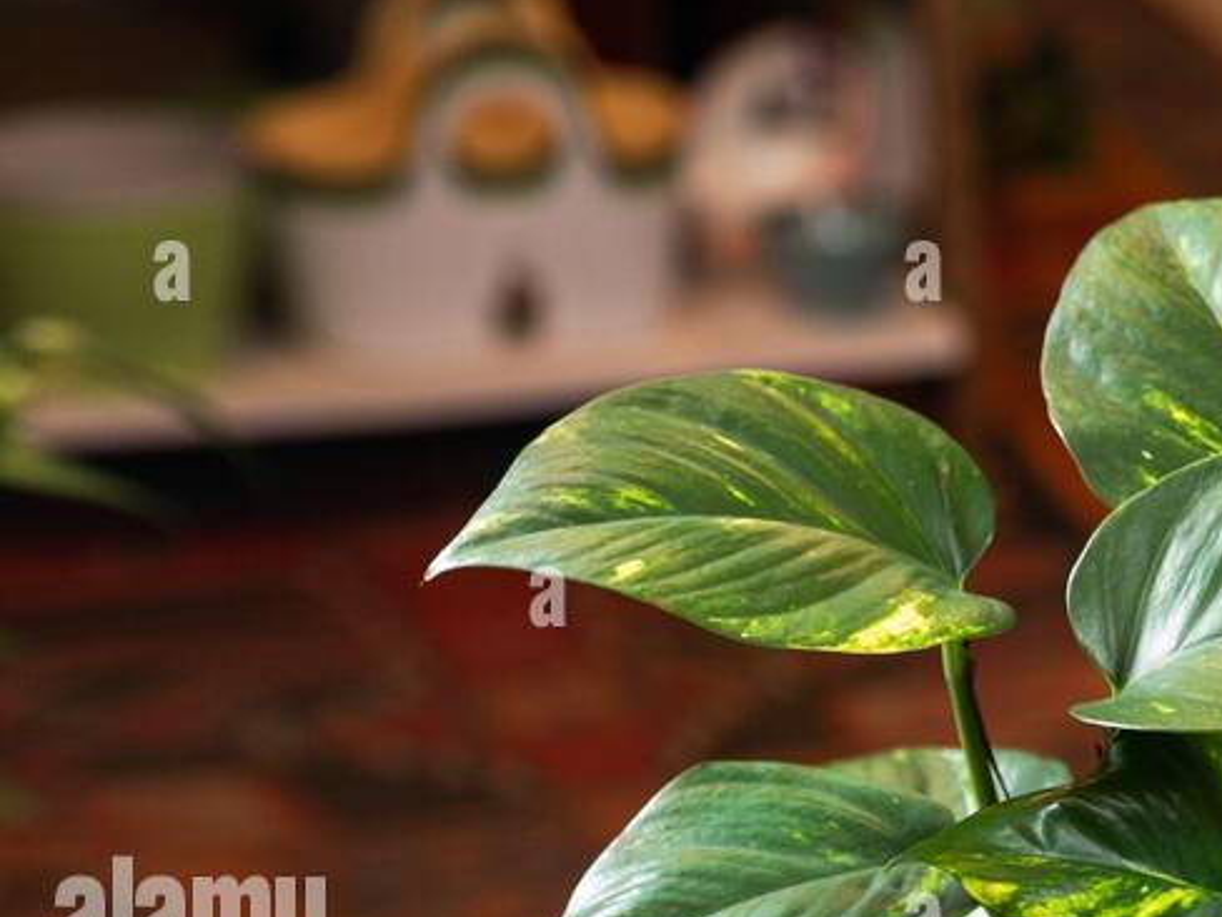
Work out how far pixel <78, 78> is from the wooden shelf at <517, 374>. Measure in meters. Number only. Answer: 0.62
Which one is more in the foreground, pixel <522, 873> or pixel <78, 78>? Answer: pixel <522, 873>
If you stretched a string from pixel <336, 354> straight to pixel <294, 3>, how long would it be? Measure in meters. Number only. Answer: 0.46
Guess how far the wooden shelf at <517, 374> is from the lens. Measure in meters. Number only. Answer: 4.84
